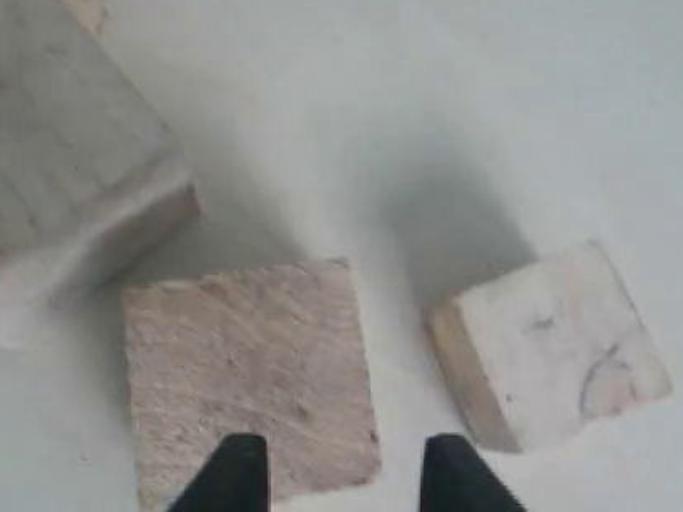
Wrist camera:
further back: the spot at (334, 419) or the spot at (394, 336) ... the spot at (394, 336)
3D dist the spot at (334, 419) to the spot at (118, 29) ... 134 mm
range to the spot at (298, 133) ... 233 mm
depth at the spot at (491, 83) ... 242 mm
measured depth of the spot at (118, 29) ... 235 mm
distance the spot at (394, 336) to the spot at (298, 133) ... 63 mm
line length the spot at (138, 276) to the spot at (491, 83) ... 115 mm
